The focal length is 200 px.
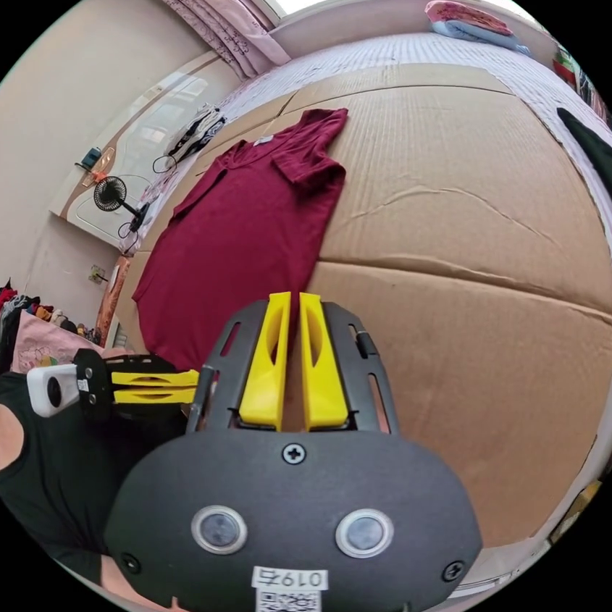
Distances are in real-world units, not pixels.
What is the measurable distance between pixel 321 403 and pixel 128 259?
140.8 cm

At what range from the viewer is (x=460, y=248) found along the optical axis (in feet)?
0.56

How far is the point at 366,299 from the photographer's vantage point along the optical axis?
204mm

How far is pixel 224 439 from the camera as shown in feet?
0.15

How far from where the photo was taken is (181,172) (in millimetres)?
842

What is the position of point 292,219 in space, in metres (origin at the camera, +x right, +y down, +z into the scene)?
(-0.019, -0.125, 0.277)

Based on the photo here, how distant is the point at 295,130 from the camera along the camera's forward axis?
0.38 meters

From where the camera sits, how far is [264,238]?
0.29m

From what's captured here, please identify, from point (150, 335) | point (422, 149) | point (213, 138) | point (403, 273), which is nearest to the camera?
point (403, 273)

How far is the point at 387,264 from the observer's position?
204 mm

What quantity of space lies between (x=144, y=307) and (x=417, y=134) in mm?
722

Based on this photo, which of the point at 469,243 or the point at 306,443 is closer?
the point at 306,443

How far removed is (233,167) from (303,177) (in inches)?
12.94

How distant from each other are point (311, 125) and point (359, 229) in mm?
364

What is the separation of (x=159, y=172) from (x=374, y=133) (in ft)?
5.14

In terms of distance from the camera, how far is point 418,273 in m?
0.19

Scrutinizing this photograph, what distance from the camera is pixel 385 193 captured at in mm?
230

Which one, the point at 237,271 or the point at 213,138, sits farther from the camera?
the point at 213,138

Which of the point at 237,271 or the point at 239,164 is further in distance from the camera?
the point at 239,164

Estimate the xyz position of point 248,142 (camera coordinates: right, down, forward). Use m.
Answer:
(-0.180, -0.533, 0.514)

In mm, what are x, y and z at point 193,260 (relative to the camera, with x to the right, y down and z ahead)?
(-236, -94, 377)

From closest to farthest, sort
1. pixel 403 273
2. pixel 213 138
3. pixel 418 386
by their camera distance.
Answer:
pixel 418 386 < pixel 403 273 < pixel 213 138

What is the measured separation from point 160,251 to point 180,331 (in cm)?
33.0
